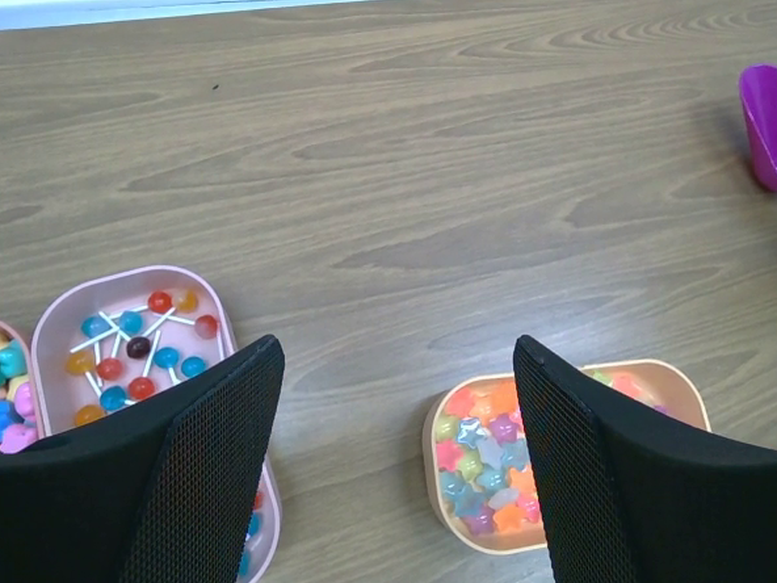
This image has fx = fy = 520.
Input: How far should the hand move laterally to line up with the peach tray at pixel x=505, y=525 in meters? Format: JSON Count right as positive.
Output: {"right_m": 0.063}
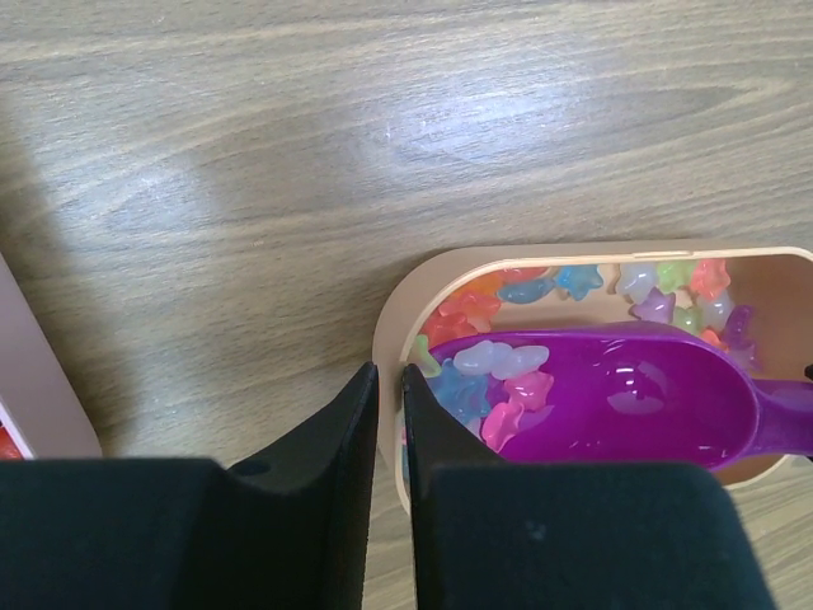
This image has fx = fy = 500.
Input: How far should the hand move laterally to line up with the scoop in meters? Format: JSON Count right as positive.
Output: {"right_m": 0.095}
